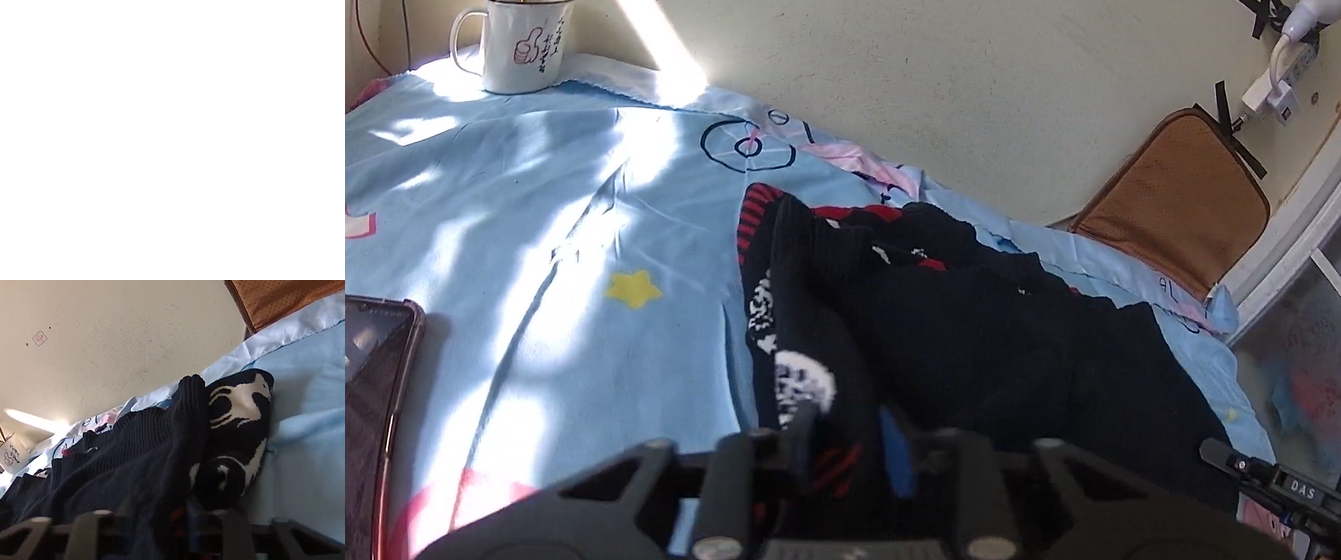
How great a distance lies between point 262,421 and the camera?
0.686 ft

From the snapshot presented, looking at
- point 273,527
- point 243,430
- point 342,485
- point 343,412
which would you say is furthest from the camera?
point 243,430

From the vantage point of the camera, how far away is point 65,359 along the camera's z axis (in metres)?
0.532

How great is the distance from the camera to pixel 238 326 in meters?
0.422

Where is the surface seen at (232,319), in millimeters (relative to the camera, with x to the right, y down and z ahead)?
(95, -157, 418)

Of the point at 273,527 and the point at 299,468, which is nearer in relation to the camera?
the point at 273,527

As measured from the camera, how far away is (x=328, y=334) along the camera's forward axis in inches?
10.74

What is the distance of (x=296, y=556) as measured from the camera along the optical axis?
0.208ft

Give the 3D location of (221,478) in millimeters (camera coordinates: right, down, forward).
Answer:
(28, 33, 158)

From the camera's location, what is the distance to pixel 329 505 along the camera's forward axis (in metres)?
0.136

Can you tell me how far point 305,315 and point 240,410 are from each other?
212 millimetres

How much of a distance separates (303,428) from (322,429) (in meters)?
0.015

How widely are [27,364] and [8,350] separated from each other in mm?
62

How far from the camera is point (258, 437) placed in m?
0.196

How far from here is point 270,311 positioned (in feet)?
1.248

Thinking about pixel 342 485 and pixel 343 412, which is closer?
pixel 342 485

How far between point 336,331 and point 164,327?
27.4 centimetres

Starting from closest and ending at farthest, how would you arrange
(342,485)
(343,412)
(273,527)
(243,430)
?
(273,527) < (342,485) < (343,412) < (243,430)

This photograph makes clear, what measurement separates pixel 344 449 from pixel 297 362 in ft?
0.477

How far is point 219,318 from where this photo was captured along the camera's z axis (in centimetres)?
42.2

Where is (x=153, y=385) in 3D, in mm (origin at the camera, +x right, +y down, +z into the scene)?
(-35, -63, 523)

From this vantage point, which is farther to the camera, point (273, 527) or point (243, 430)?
point (243, 430)

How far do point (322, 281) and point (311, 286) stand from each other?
0.77 inches
